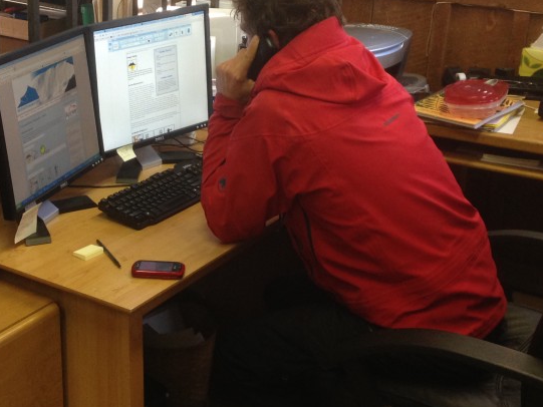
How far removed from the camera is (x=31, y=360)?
159 centimetres

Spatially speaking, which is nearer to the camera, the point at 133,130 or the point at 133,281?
the point at 133,281

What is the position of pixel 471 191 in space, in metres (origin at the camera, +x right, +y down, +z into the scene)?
(0.69, -0.04, 3.10)

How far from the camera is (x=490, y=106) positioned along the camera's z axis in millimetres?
2494

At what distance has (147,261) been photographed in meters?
1.69

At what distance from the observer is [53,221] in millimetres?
1838

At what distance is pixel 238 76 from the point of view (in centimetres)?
192

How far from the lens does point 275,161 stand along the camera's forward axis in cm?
168

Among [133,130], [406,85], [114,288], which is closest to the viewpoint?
[114,288]

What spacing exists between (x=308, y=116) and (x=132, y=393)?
621mm

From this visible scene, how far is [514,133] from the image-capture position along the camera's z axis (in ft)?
7.93

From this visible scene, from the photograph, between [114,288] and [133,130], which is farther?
[133,130]

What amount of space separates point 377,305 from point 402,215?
0.62ft

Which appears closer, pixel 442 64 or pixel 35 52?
pixel 35 52

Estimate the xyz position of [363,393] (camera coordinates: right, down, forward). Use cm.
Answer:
(17, 36, 169)

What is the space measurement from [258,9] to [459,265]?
675 mm

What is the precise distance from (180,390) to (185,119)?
688 mm

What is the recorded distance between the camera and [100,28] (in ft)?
6.34

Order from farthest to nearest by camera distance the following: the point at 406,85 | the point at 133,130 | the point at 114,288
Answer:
the point at 406,85 → the point at 133,130 → the point at 114,288

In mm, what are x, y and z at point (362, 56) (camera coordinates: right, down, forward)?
(187, -302, 1781)

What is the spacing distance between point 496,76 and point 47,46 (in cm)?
159

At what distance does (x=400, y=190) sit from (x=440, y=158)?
0.19m

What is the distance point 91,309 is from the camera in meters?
1.60
